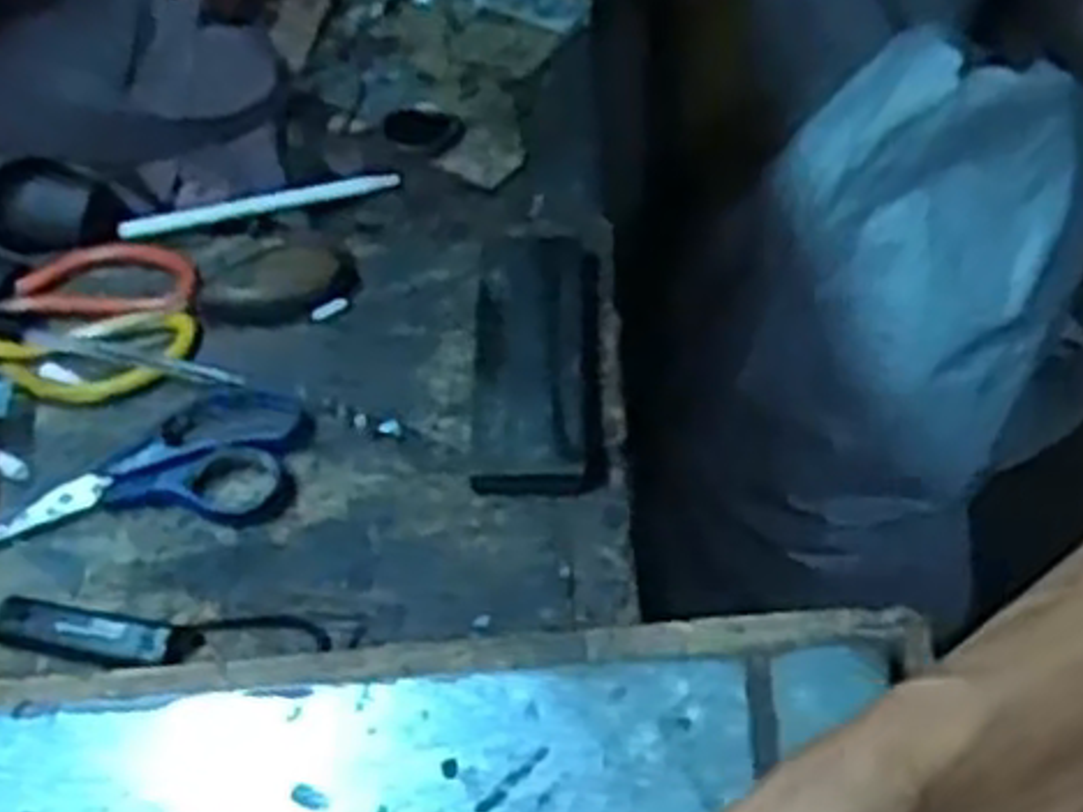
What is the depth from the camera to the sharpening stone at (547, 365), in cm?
70.7
